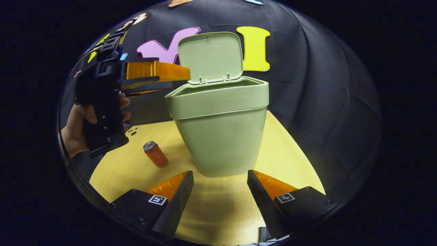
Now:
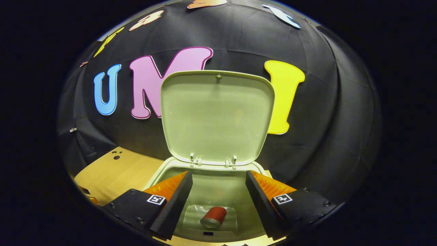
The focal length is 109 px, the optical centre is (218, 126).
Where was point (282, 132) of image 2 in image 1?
[265, 69]
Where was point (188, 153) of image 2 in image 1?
[197, 78]
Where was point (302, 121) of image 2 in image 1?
[279, 63]
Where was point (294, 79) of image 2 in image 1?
[261, 35]
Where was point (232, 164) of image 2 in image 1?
[228, 79]
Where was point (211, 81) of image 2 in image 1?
[204, 37]
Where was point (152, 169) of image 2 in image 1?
[169, 128]
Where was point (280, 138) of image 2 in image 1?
[267, 75]
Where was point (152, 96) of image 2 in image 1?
hidden
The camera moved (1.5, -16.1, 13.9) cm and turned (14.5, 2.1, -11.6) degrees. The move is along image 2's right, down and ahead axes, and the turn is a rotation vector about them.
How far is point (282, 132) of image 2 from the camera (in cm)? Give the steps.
Same point in image 1: (265, 69)
Lens distortion: too large to triangulate
Depth ≈ 37.7 cm
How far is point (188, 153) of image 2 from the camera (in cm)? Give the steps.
Same point in image 1: (197, 78)
Lens distortion: too large to triangulate
Depth ≈ 20.0 cm
